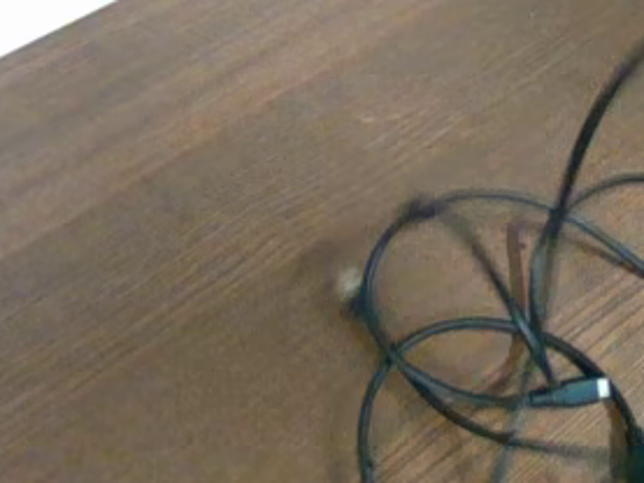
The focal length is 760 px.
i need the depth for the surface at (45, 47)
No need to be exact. 57 cm.
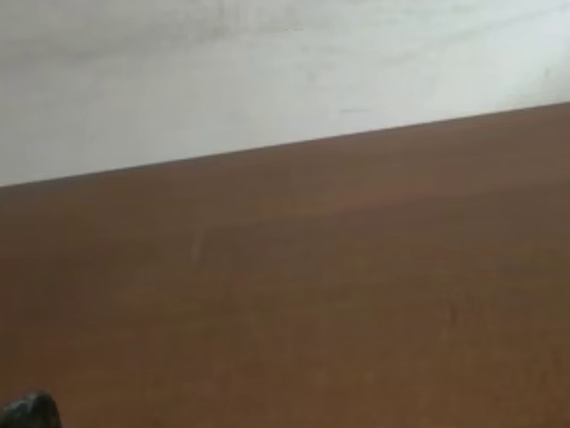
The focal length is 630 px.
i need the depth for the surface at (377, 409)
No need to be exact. 32 cm.
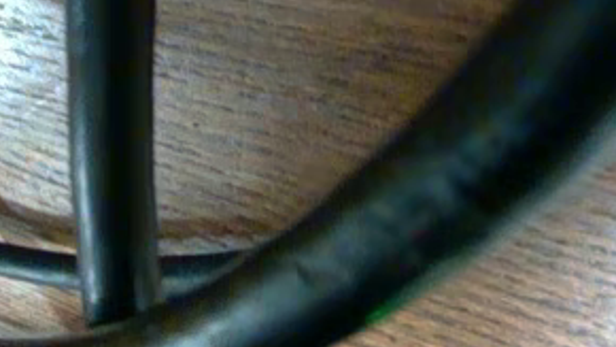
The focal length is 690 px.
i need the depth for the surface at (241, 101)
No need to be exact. 9 cm.
